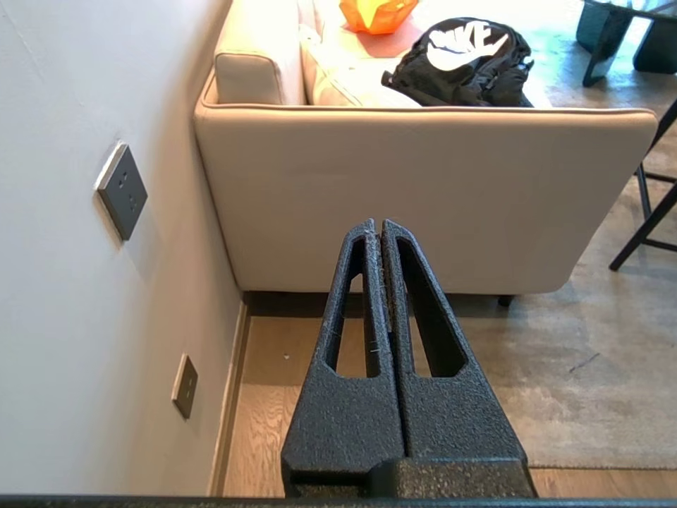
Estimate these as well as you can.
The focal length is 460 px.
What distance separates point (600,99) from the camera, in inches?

83.9

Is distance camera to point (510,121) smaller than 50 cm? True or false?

false

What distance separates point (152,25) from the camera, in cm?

63.4

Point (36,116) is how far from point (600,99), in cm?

235.4

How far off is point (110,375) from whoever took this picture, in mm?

520

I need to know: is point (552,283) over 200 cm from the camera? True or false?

false

